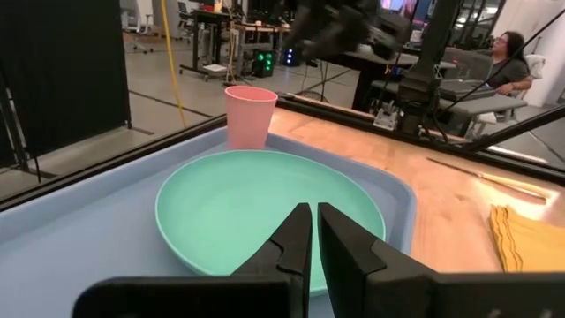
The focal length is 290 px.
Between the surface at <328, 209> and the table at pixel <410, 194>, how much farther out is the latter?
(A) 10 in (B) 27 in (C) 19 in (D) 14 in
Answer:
(D) 14 in
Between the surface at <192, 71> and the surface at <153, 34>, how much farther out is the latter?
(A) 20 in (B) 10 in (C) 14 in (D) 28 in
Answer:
(D) 28 in
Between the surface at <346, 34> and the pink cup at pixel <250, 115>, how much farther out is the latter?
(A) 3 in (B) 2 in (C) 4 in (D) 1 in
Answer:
(C) 4 in
